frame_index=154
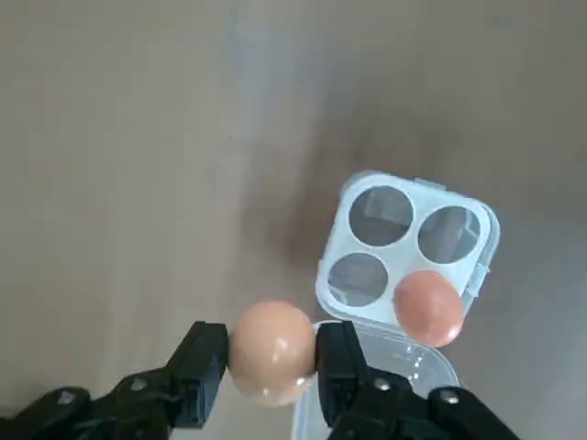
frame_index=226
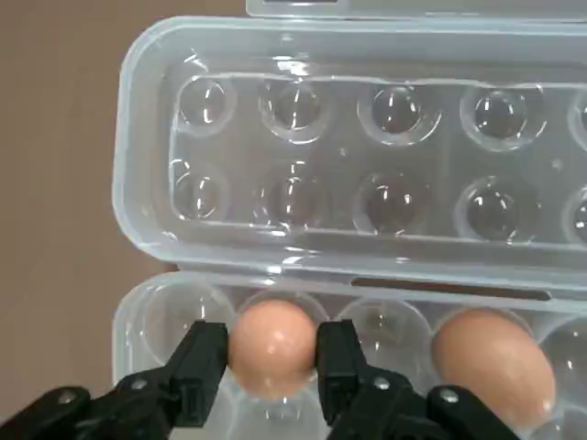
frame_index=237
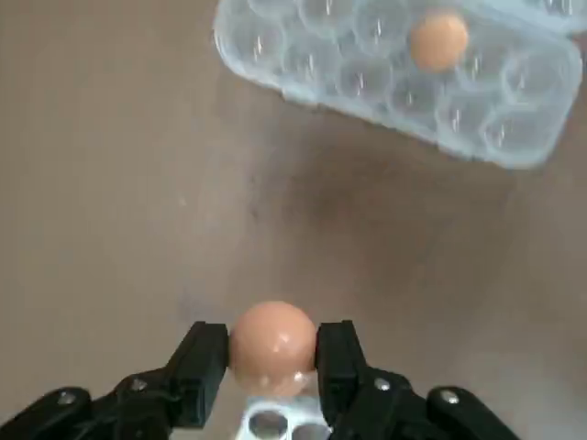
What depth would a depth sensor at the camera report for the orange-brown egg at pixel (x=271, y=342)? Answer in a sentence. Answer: The orange-brown egg at pixel (x=271, y=342) sits 124 millimetres from the camera.
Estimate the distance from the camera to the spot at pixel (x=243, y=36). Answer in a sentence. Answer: The camera sees the spot at pixel (x=243, y=36) at a depth of 291 millimetres.
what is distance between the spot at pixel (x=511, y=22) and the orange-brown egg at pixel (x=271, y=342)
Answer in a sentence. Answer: The estimated distance from the orange-brown egg at pixel (x=271, y=342) to the spot at pixel (x=511, y=22) is 327 millimetres.
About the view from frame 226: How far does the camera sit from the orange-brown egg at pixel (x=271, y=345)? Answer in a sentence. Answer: The camera sees the orange-brown egg at pixel (x=271, y=345) at a depth of 122 millimetres.
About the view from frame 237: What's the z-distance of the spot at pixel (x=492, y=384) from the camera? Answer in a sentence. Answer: The spot at pixel (x=492, y=384) is at a depth of 394 millimetres.
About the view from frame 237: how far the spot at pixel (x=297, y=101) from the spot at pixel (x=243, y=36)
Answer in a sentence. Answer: Measured point to point, the spot at pixel (x=297, y=101) and the spot at pixel (x=243, y=36) are 70 millimetres apart.
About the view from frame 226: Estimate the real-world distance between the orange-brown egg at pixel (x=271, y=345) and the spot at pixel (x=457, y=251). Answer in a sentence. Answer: The distance of the orange-brown egg at pixel (x=271, y=345) from the spot at pixel (x=457, y=251) is about 97 millimetres.
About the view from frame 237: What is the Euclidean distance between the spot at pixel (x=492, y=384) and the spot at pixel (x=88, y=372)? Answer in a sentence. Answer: The spot at pixel (x=492, y=384) and the spot at pixel (x=88, y=372) sit about 439 millimetres from each other.
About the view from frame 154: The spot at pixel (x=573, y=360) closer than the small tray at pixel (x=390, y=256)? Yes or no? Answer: No.
